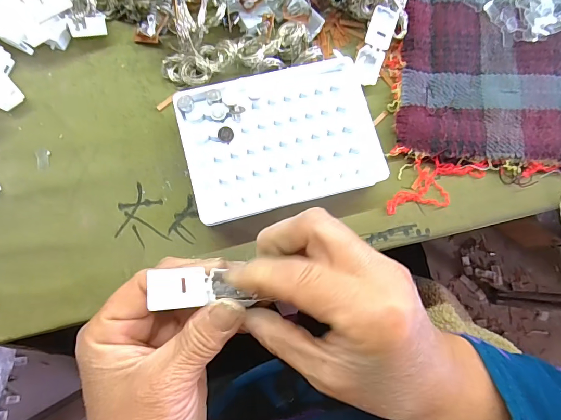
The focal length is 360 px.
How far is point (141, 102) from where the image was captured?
0.275 meters

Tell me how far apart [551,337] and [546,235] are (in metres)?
0.315

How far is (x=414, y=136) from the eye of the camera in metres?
0.268

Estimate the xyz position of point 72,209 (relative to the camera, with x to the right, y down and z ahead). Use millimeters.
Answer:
(-149, -1, 259)

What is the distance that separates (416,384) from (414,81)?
0.211m

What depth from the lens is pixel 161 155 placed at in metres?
0.270

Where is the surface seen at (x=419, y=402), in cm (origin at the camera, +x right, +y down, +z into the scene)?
(6.6, 9.2, 17.3)

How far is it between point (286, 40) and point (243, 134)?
81mm

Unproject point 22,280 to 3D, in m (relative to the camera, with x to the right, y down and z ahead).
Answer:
(-0.177, 0.049, 0.249)

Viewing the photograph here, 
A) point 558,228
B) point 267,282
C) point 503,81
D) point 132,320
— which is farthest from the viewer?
point 558,228

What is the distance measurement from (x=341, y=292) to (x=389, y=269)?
0.097 ft

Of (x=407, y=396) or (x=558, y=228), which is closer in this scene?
(x=407, y=396)

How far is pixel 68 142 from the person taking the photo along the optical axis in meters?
0.265

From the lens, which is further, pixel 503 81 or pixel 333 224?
pixel 503 81

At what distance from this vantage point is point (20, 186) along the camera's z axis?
0.260m

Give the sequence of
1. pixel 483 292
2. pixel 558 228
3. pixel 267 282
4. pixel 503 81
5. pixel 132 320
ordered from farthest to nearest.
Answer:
pixel 483 292 > pixel 558 228 > pixel 503 81 > pixel 132 320 > pixel 267 282

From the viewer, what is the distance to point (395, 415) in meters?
0.176

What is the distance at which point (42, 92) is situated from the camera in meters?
0.273

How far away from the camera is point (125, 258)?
255 millimetres

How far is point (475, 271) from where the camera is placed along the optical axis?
103.2 centimetres

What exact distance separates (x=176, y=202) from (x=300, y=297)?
5.66 inches

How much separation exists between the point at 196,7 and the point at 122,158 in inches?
4.90
